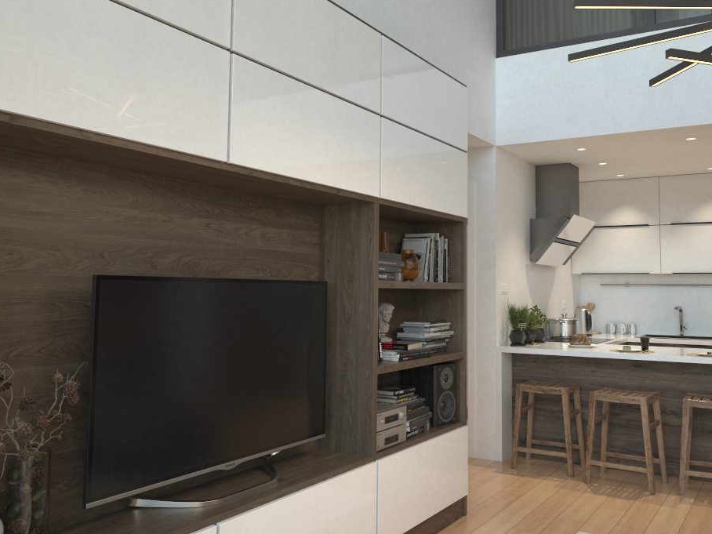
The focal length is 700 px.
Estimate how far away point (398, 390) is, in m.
3.667
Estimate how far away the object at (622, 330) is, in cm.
708.2
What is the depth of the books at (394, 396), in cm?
366.8
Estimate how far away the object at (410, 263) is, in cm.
373.6
